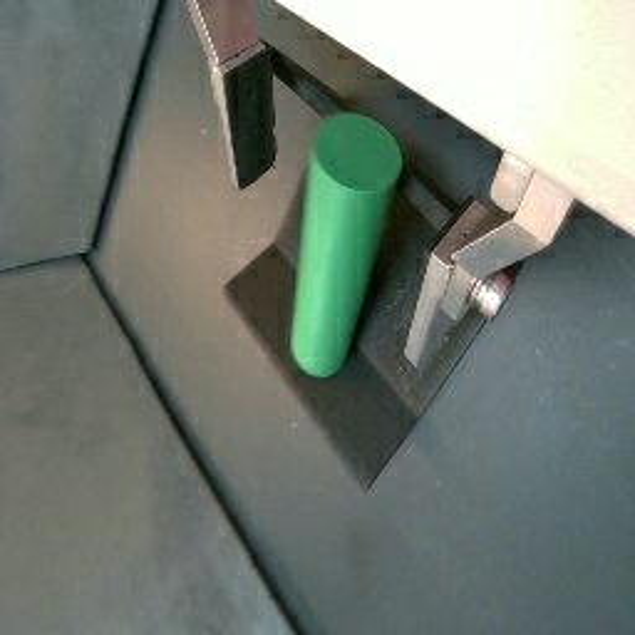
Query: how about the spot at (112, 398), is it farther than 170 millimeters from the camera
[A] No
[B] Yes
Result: B
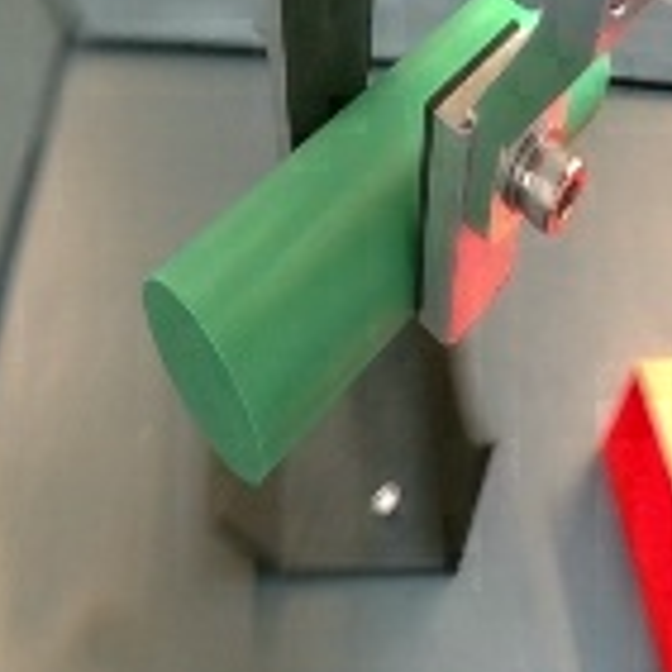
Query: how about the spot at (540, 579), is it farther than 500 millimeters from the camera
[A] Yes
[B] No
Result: B
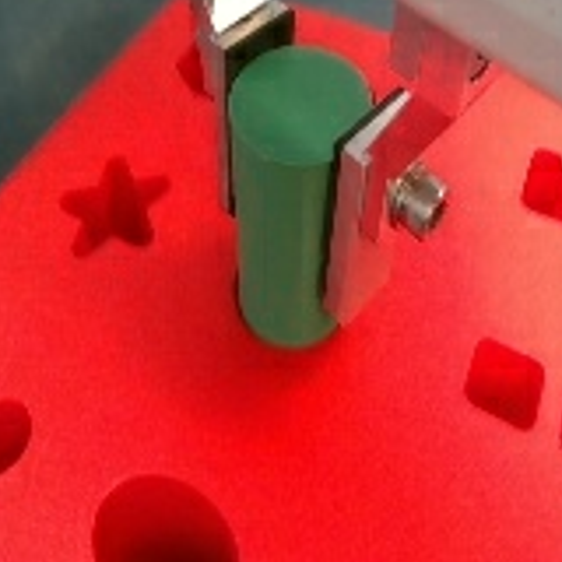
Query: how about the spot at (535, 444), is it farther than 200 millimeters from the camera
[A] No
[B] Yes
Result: A
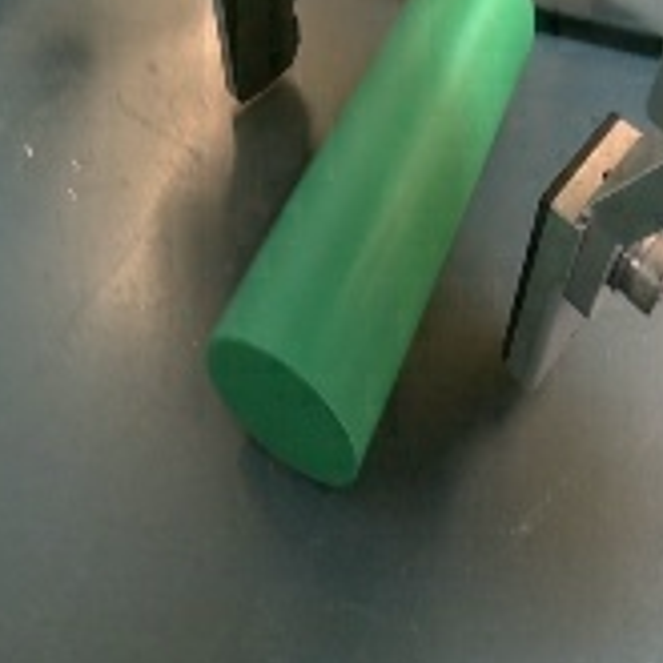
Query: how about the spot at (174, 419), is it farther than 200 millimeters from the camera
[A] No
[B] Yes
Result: A
